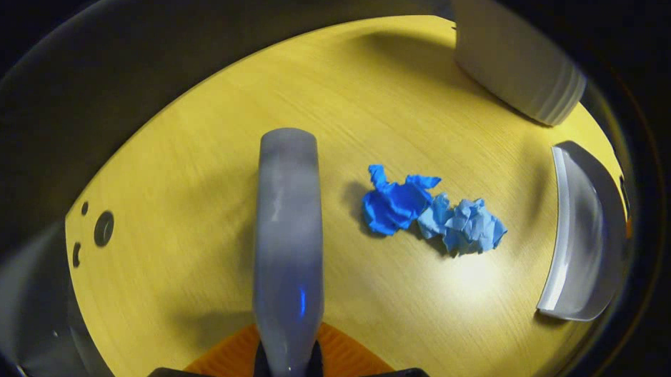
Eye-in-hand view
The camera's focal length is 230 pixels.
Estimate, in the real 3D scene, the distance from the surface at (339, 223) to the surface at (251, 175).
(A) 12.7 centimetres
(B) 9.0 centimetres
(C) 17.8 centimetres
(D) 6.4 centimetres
(B) 9.0 centimetres
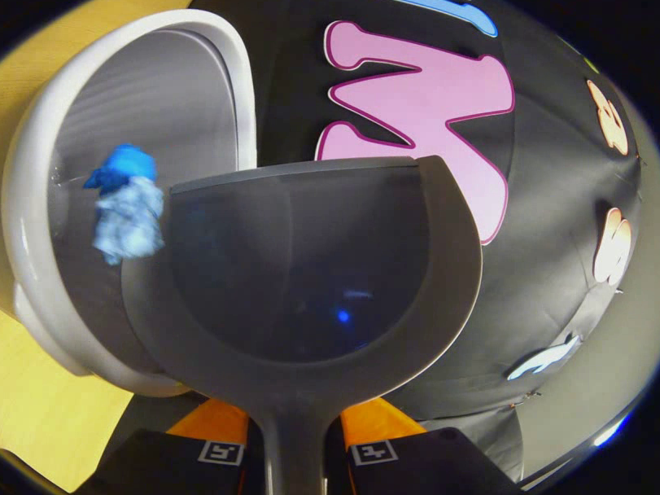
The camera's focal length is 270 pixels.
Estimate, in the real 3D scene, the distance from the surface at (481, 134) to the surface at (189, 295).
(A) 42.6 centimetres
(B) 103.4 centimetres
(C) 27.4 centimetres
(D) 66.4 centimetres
(A) 42.6 centimetres
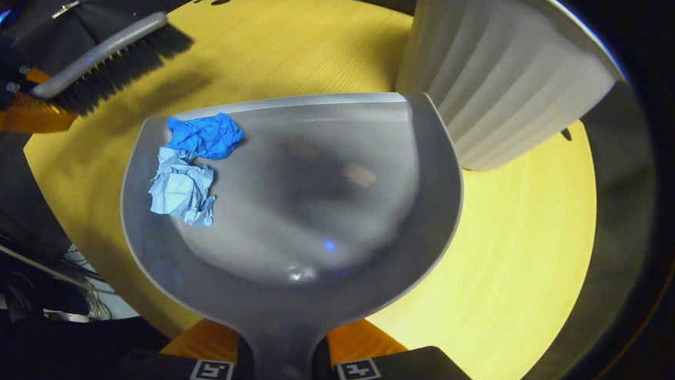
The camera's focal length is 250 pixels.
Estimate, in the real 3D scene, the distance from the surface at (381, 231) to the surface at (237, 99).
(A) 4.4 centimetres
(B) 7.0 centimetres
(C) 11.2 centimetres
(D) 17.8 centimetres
(D) 17.8 centimetres
